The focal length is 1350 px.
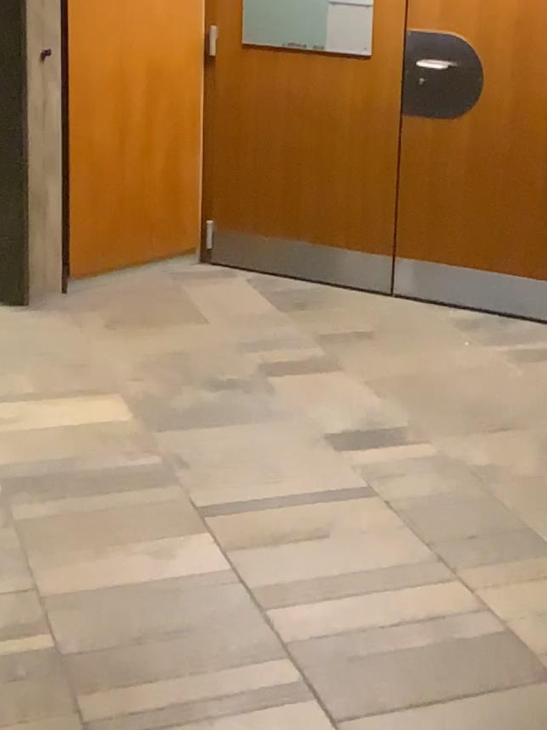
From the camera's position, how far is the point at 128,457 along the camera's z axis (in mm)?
3958

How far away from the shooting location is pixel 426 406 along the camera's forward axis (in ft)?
14.7

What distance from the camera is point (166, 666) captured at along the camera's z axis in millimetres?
2887

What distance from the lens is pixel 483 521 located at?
3.61 meters

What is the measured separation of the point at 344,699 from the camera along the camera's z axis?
2.79 meters

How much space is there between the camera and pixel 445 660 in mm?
2932

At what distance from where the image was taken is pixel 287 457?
13.2ft
